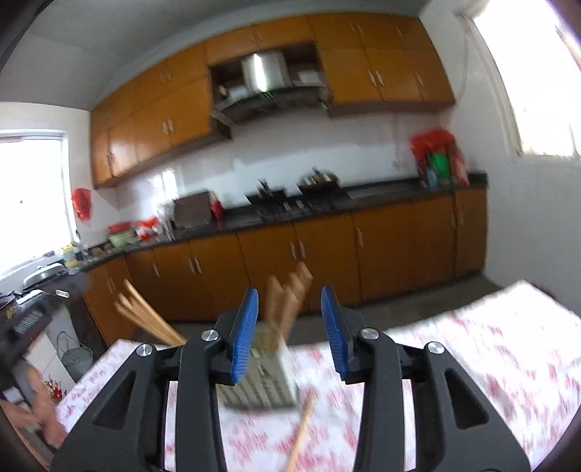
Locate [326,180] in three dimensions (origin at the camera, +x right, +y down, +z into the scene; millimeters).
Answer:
(249, -372, 1478)

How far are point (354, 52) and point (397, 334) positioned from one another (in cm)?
181.8

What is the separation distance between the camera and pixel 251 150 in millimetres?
1825

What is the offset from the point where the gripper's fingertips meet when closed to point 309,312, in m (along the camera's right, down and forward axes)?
(0.138, 0.503, 1.390)

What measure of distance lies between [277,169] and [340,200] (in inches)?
24.58

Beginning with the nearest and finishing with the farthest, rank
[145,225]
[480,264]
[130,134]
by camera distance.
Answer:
[480,264]
[130,134]
[145,225]

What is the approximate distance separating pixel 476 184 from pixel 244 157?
6.239ft

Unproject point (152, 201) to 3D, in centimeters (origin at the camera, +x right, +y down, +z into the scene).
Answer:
(-143.9, -36.3, 201.5)

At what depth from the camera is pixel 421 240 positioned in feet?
4.355

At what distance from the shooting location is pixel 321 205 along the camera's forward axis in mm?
1473

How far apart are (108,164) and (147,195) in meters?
0.578

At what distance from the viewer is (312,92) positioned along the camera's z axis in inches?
52.13

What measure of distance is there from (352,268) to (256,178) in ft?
3.592

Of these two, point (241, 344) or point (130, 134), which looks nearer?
point (241, 344)

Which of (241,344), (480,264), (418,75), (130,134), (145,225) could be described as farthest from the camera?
(145,225)

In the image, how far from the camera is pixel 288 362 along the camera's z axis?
280 mm

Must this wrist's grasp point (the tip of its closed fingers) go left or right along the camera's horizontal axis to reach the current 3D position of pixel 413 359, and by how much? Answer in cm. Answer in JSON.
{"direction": "right", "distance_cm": 4.4}

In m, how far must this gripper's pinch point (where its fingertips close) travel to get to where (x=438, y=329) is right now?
0.418

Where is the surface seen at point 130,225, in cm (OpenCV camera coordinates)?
(-170.4, -11.4, 196.1)

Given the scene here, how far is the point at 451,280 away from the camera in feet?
4.609

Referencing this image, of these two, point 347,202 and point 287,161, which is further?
point 287,161

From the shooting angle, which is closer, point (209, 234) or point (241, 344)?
point (241, 344)

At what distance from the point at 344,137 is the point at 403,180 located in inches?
25.25

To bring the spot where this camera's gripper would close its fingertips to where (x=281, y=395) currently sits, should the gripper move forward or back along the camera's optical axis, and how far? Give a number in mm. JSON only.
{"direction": "forward", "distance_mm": 140}

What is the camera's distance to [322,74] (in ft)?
4.647

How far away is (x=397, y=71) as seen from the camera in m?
1.228

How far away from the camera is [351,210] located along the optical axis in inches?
52.18
